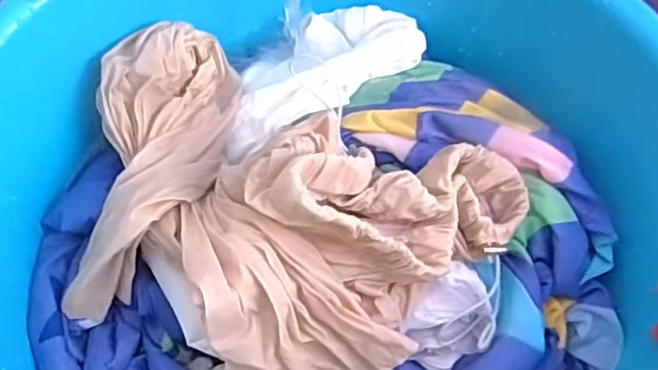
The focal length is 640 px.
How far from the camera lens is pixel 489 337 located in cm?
46.8

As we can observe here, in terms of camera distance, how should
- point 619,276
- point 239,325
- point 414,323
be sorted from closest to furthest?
point 239,325
point 414,323
point 619,276

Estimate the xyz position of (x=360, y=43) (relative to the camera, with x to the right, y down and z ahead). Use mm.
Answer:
(28, -126, 568)

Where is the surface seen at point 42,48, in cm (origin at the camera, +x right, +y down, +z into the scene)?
(-21.8, -10.4, 47.3)

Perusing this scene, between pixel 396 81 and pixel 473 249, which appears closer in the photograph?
pixel 473 249

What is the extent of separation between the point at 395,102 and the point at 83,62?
26.0cm

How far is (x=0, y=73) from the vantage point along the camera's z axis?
0.45m

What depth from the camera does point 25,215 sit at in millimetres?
498

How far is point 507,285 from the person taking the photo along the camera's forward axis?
0.49m

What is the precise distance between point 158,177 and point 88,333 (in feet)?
0.46

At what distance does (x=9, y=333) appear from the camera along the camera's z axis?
46.7cm

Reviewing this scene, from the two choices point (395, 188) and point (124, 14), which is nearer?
point (395, 188)

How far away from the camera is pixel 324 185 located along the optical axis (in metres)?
0.45

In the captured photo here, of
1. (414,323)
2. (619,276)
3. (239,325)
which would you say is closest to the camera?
(239,325)

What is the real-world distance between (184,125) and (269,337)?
19.2cm

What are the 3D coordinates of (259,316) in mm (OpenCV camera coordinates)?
(-47, 88, 432)

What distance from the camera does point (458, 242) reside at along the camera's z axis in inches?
19.35

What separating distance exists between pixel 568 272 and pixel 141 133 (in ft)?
1.13

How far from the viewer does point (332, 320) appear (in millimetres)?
437

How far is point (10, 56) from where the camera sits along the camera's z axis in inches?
17.67

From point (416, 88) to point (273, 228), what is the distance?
190mm

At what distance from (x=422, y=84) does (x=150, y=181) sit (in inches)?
9.42

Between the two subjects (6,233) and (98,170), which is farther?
(98,170)
